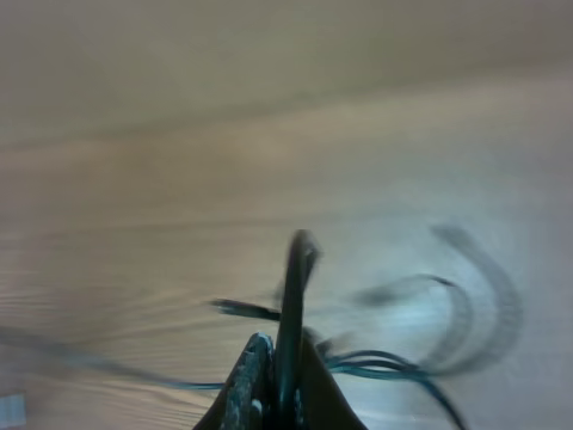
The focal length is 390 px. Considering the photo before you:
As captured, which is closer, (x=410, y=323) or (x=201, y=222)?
(x=410, y=323)

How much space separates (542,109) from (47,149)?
29.89 inches

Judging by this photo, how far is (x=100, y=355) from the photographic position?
523 millimetres

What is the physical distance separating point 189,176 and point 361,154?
24.8cm

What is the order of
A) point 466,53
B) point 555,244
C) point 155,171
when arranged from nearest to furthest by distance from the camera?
1. point 555,244
2. point 466,53
3. point 155,171

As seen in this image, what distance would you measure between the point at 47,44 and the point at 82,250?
0.949ft

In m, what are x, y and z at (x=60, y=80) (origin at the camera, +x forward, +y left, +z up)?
(0.519, 0.304, 0.181)

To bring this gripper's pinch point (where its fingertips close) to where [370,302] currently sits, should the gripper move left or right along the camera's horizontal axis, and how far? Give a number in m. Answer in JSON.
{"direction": "right", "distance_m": 0.092}

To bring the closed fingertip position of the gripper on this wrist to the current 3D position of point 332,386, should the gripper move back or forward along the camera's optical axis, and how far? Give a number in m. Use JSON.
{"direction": "back", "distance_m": 0.026}

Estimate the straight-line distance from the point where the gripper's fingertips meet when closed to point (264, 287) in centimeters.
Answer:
38.3

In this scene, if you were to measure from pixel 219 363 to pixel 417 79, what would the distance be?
1.381ft

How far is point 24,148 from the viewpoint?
71.1cm

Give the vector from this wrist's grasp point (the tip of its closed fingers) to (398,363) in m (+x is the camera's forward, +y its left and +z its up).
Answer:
(0.303, -0.115, -0.119)

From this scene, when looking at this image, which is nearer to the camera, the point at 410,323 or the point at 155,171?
the point at 410,323

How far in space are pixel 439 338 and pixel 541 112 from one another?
27.3 cm

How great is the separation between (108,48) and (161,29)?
0.082 m

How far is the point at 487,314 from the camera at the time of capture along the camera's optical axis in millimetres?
384

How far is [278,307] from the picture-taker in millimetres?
460

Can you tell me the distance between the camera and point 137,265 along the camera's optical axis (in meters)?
0.547

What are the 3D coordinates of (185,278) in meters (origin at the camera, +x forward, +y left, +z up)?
(0.514, 0.133, -0.084)

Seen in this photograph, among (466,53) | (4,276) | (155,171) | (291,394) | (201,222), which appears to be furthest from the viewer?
(4,276)

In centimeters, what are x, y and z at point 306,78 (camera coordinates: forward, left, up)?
(48.4, -2.5, 17.2)

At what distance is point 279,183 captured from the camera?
509 mm

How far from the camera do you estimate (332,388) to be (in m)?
0.067

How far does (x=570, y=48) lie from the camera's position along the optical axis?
0.407m

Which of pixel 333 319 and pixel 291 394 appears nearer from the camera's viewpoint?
pixel 291 394

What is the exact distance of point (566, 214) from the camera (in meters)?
0.386
